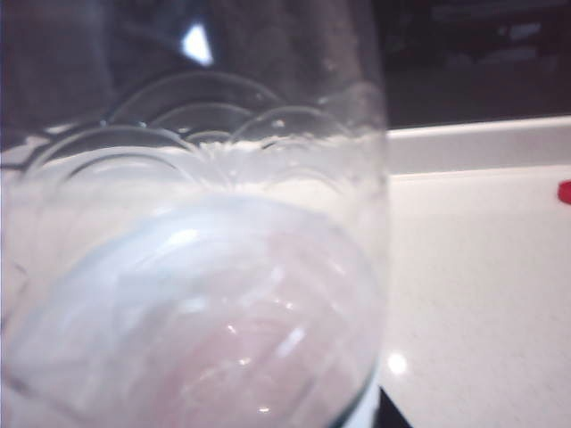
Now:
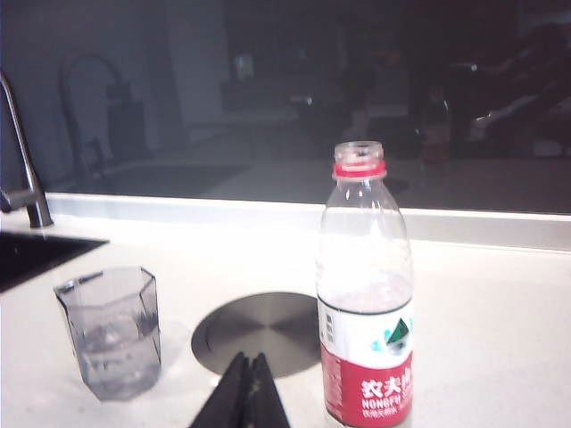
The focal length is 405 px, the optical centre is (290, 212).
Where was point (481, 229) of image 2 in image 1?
[422, 152]
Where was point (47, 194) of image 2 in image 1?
out of view
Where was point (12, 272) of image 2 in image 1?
out of view
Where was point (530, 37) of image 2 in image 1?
out of view
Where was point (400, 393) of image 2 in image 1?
out of view
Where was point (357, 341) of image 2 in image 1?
out of view
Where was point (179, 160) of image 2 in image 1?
out of view
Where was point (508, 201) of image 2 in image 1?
[454, 109]
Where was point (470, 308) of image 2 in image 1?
[431, 271]
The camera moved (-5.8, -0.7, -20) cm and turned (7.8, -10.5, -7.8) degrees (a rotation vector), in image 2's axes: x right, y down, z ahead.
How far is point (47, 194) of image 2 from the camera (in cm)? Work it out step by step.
Match in image 1: out of view, so can't triangulate
Depth by eye ≈ 97.7 cm
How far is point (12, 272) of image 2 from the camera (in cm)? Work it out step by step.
Match in image 1: out of view, so can't triangulate
Depth by eye ≈ 66.4 cm
